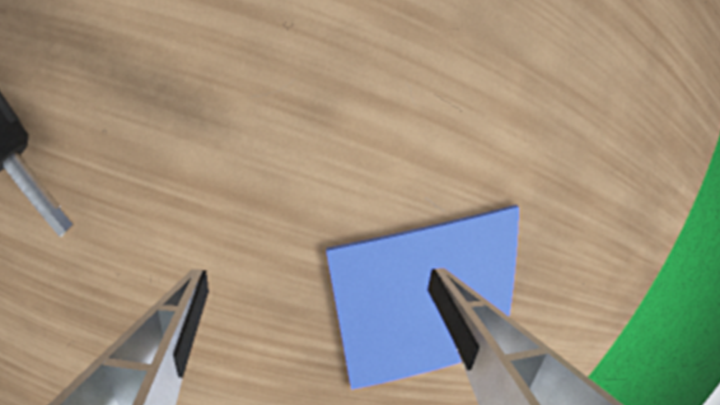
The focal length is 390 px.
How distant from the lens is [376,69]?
149mm

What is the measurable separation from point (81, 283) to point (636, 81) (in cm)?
31.3

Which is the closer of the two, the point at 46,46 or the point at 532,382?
the point at 532,382

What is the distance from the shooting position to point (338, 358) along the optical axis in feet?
0.662

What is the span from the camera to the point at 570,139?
0.586ft

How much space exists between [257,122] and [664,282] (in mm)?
1974

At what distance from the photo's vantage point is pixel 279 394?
0.207m

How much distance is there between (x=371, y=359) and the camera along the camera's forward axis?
203 millimetres

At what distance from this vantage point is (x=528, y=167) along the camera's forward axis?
17.9cm

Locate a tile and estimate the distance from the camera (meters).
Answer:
[399, 302], 0.190 meters

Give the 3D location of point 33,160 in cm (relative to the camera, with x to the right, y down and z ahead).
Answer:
(-14.5, -1.8, 13.1)

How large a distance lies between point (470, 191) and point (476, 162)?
14 mm

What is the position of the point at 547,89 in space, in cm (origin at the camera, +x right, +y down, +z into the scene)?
(9.0, -5.1, 16.6)

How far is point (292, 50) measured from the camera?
14.0cm

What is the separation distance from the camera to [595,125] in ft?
0.588

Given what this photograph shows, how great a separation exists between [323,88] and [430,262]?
9.4 cm
